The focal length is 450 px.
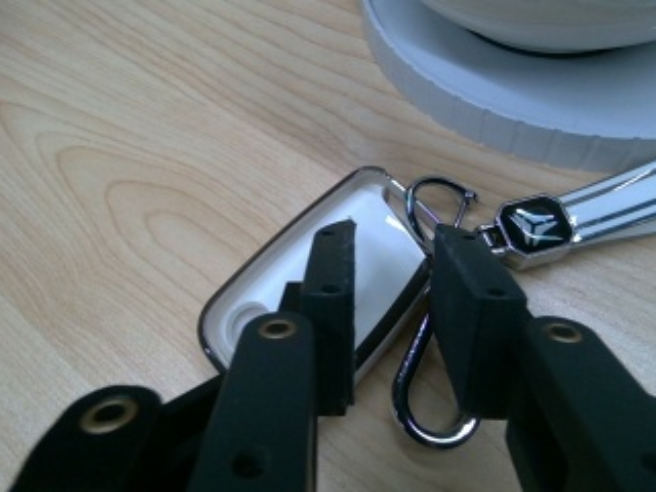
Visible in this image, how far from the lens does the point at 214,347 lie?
0.098 m

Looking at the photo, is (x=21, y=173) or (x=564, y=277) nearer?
(x=564, y=277)

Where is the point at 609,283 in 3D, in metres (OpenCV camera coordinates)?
(0.074, 0.010, 0.112)

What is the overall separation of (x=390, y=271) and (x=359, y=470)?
4.7 cm

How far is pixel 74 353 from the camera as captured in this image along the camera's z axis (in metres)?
0.132

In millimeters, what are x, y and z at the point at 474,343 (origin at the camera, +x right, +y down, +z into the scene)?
(25, 16, 73)

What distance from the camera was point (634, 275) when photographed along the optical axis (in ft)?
0.365

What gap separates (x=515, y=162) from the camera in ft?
0.434

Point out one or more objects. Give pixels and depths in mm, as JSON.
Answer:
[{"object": "key fob", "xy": [384, 259], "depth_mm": 105}, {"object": "black emblem tag", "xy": [538, 228], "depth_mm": 109}]

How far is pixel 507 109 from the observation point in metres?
0.125

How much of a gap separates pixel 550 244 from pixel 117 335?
12.1 cm

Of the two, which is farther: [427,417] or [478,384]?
[427,417]

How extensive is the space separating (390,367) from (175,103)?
0.125m

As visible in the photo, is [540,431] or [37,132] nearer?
[540,431]

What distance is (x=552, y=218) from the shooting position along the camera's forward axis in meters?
0.110

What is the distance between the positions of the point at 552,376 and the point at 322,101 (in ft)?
0.409

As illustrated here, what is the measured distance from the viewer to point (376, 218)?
0.382ft

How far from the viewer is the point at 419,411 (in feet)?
0.354
